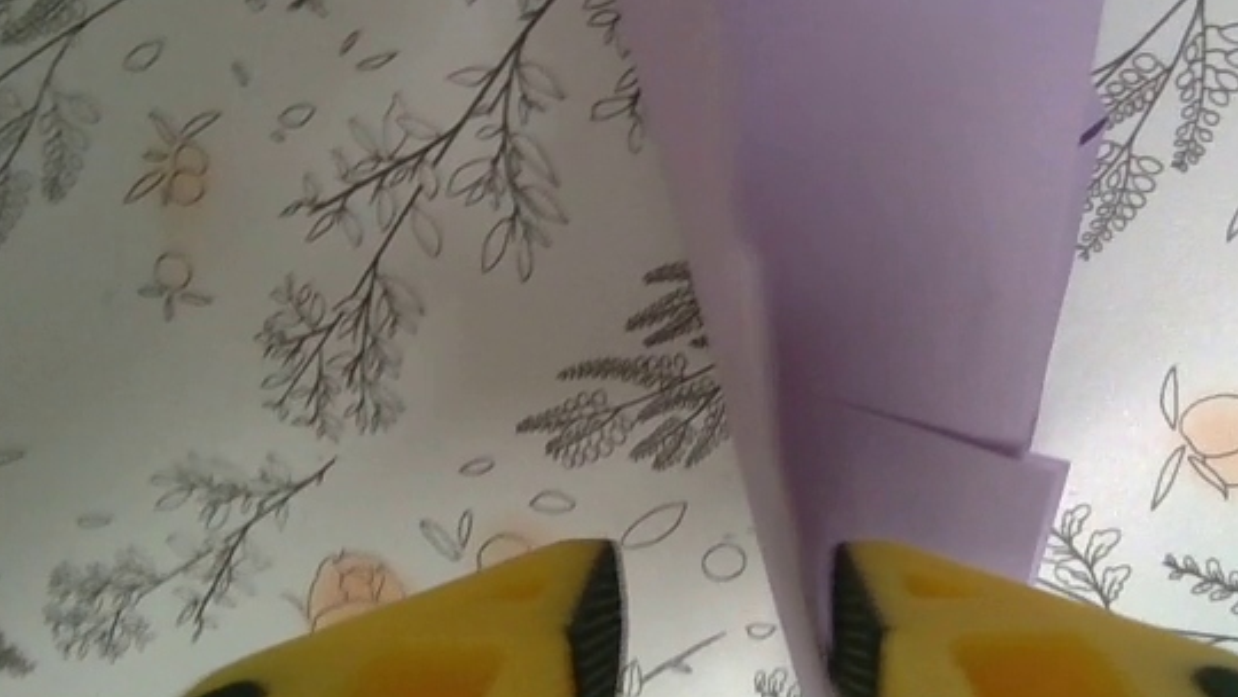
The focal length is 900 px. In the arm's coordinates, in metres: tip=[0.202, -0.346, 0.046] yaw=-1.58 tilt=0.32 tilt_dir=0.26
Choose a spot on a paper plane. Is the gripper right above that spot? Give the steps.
Paper plane: pixel (909, 47)
Going straight down, the gripper lands at: (745, 466)
Offset right in the image ~ 0.021 m
Offset up in the image ~ 0.057 m
Image right, in the arm's axes = (cos(yaw), sin(yaw)) = (cos(-1.58), sin(-1.58)) = (-0.009, -1.000)
Image up, in the arm's axes = (-sin(yaw), cos(yaw)) = (1.000, -0.009)
Move = offset right * image right + offset up * image up = 0.021 * (-0.009, -1.000) + 0.057 * (1.000, -0.009) = (0.057, -0.022) m
Target = tip + move = (0.202, -0.346) + (0.057, -0.022) = (0.259, -0.368) m
Distance to move = sqrt(0.057**2 + (-0.022)**2) = 0.061 m
Lined up (within 0.02 m)? 0.061 >= 0.02, so no
